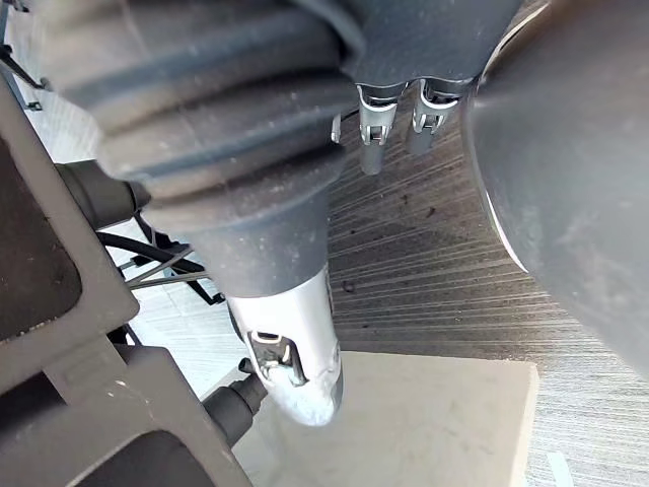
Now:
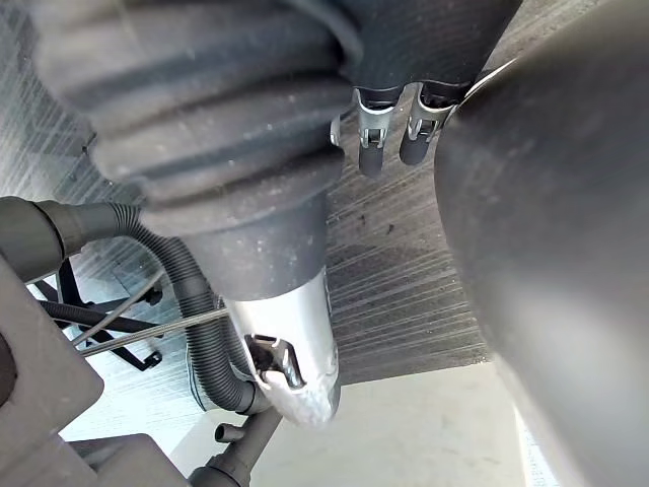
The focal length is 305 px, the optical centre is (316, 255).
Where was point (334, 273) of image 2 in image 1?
[372, 248]
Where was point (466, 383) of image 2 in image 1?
[486, 376]
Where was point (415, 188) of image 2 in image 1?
[461, 173]
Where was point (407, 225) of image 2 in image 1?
[448, 210]
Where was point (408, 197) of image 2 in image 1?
[453, 181]
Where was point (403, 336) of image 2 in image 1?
[432, 319]
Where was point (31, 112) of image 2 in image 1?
hidden
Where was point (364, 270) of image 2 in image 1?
[401, 249]
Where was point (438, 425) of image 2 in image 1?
[444, 407]
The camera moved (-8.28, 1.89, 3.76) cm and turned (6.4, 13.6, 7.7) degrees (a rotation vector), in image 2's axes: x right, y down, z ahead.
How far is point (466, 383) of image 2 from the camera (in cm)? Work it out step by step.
Same point in image 1: (486, 376)
Lens distortion: small
With the camera's turn undone = (486, 376) rotated by (-6.4, -13.6, -7.7) degrees = (422, 384)
Disparity in x = 422 - 466 = -44 px
Pixels from centre = 422 - 316 = 106 px
Depth = (focal length * move right - pixels from centre * move ahead) / disparity = (305 * (-8.28) - 106 * 3.76) / (-44) = (-2525.4 - 398.56) / (-44) = -2923.96 / (-44) = 66.5 cm
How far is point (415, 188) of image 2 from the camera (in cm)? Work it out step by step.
Same point in image 1: (461, 173)
Lens distortion: small
With the camera's turn undone = (461, 173) rotated by (-6.4, -13.6, -7.7) degrees = (369, 201)
Disparity in x = 369 - 415 = -46 px
Pixels from centre = 369 - 316 = 53 px
Depth = (focal length * move right - pixels from centre * move ahead) / disparity = (305 * (-8.28) - 53 * 3.76) / (-46) = (-2525.4 - 199.28) / (-46) = -2724.68 / (-46) = 59.2 cm
